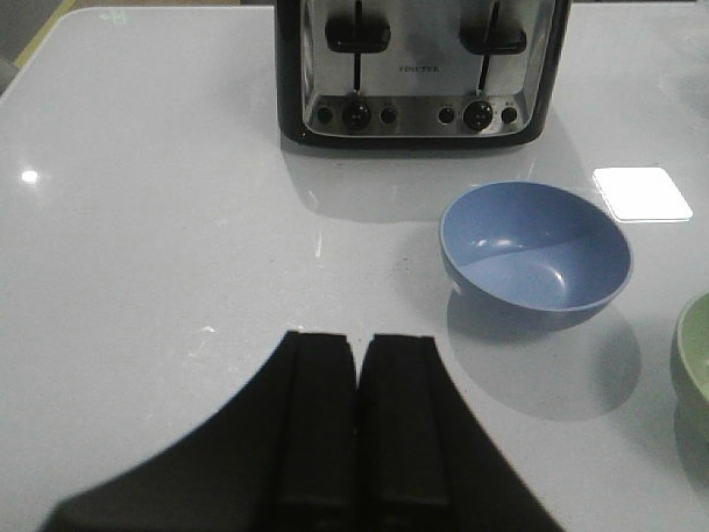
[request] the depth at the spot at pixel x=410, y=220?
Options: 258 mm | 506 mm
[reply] 506 mm
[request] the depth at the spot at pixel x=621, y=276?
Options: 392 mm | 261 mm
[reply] 392 mm
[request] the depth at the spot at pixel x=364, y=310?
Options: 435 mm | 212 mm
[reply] 435 mm
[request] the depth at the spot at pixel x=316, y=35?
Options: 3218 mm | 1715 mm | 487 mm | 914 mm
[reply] 487 mm
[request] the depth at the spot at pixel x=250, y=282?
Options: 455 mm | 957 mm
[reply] 455 mm
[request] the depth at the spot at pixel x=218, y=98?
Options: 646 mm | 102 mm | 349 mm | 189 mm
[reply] 646 mm
